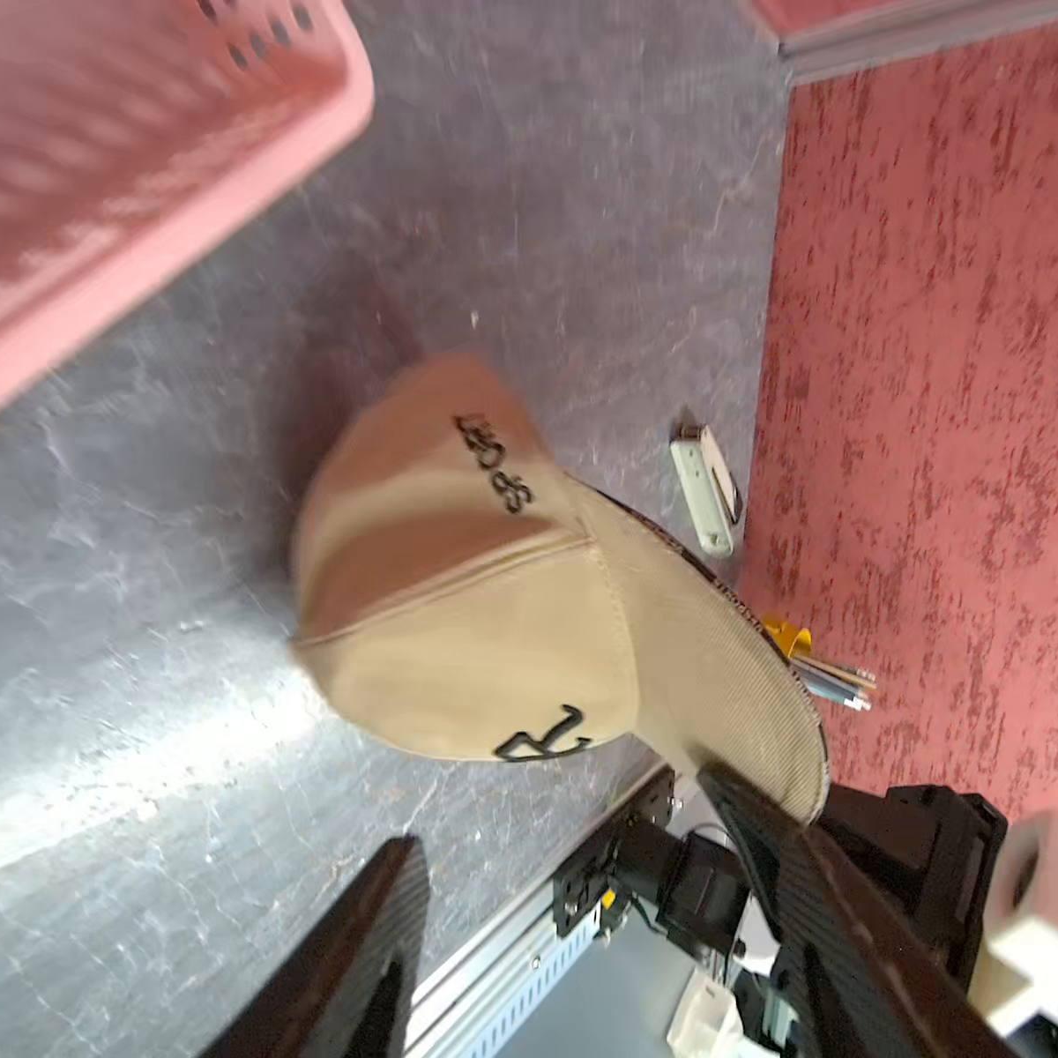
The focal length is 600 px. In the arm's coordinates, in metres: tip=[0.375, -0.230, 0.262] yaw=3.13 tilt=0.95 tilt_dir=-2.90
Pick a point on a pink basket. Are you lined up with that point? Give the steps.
Pink basket: at (14, 156)
Going straight down, the gripper lands at: (104, 558)
Offset right in the picture: about -0.003 m
Offset up in the picture: about 0.133 m
Picture right, in the arm's axes = (cos(yaw), sin(yaw)) = (cos(3.13), sin(3.13)) = (-1.000, 0.012)
Picture up, in the arm's axes = (-sin(yaw), cos(yaw)) = (-0.012, -1.000)
Move = offset right * picture right + offset up * picture up = -0.003 * (-1.000, 0.012) + 0.133 * (-0.012, -1.000) = (0.001, -0.133) m
New position = tip + move = (0.375, -0.230) + (0.001, -0.133) = (0.376, -0.363) m
Distance to move = sqrt(0.001^2 + (-0.133)^2) = 0.133 m
Lined up (within 0.02 m)? 0.133 >= 0.02, so no
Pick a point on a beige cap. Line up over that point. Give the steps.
Beige cap: at (514, 626)
Going straight down, the gripper lands at: (104, 558)
Offset right in the picture: about 0.081 m
Offset up in the picture: about -0.019 m
Picture right, in the arm's axes = (cos(yaw), sin(yaw)) = (cos(3.13), sin(3.13)) = (-1.000, 0.012)
Picture up, in the arm's axes = (-sin(yaw), cos(yaw)) = (-0.012, -1.000)
Move = offset right * picture right + offset up * picture up = 0.081 * (-1.000, 0.012) + (-0.019) * (-0.012, -1.000) = (-0.081, 0.020) m
New position = tip + move = (0.375, -0.230) + (-0.081, 0.020) = (0.294, -0.210) m
Distance to move = sqrt((-0.081)^2 + 0.020^2) = 0.083 m
Lined up to begin with (within 0.02 m)? 0.083 >= 0.02, so no
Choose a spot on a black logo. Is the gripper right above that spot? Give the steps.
Black logo: at (508, 751)
Going straight down, the gripper lands at: (104, 558)
Offset right in the picture: about 0.085 m
Offset up in the picture: about -0.076 m
Picture right, in the arm's axes = (cos(yaw), sin(yaw)) = (cos(3.13), sin(3.13)) = (-1.000, 0.012)
Picture up, in the arm's axes = (-sin(yaw), cos(yaw)) = (-0.012, -1.000)
Move = offset right * picture right + offset up * picture up = 0.085 * (-1.000, 0.012) + (-0.076) * (-0.012, -1.000) = (-0.084, 0.077) m
New position = tip + move = (0.375, -0.230) + (-0.084, 0.077) = (0.291, -0.153) m
Distance to move = sqrt((-0.084)^2 + 0.077^2) = 0.114 m
Lined up (within 0.02 m)? 0.114 >= 0.02, so no
